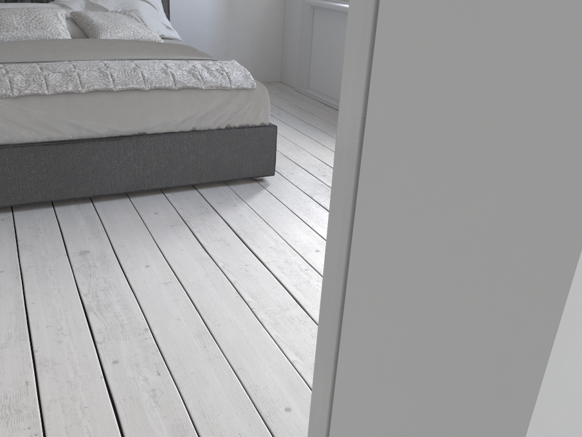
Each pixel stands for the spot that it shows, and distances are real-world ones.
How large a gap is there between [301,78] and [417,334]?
4995 mm

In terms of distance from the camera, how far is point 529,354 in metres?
0.37

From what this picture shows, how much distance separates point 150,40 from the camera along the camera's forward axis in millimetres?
3907

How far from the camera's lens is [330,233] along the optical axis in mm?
595

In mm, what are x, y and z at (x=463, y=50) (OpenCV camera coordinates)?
(117, -113, 385)

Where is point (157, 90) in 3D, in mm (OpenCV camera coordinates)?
(-631, -604, 2679)

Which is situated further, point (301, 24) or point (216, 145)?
point (301, 24)

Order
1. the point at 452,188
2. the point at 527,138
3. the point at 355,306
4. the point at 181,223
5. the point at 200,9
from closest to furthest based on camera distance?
the point at 527,138 → the point at 452,188 → the point at 355,306 → the point at 181,223 → the point at 200,9

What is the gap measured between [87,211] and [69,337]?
3.20ft

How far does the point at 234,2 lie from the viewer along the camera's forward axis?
204 inches

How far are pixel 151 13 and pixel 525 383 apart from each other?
4275 millimetres

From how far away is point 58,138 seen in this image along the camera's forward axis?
8.34 ft

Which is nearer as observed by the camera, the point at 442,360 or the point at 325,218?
the point at 442,360

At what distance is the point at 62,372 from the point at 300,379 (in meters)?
0.68

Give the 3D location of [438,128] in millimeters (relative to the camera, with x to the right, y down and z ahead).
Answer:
(108, -66, 418)

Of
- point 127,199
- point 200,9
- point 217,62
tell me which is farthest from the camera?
point 200,9

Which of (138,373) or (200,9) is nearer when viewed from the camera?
(138,373)

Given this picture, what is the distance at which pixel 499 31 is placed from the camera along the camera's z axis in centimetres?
36

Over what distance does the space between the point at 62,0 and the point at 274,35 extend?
2.06m

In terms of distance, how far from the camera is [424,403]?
48 centimetres

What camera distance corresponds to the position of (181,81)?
2.71m

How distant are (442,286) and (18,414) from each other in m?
1.41

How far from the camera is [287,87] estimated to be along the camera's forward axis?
5.49 meters
